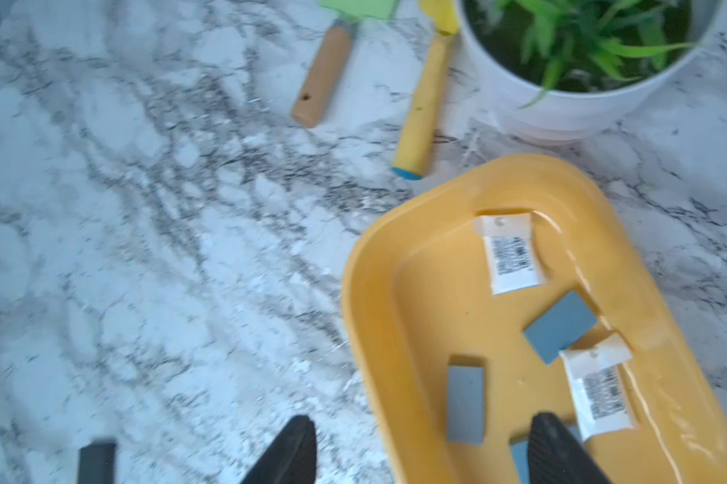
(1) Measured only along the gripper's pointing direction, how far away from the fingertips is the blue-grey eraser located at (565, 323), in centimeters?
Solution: roughly 14.4 centimeters
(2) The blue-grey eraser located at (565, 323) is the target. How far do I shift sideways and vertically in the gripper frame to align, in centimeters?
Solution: 9.9 centimeters to the right, 9.0 centimeters down
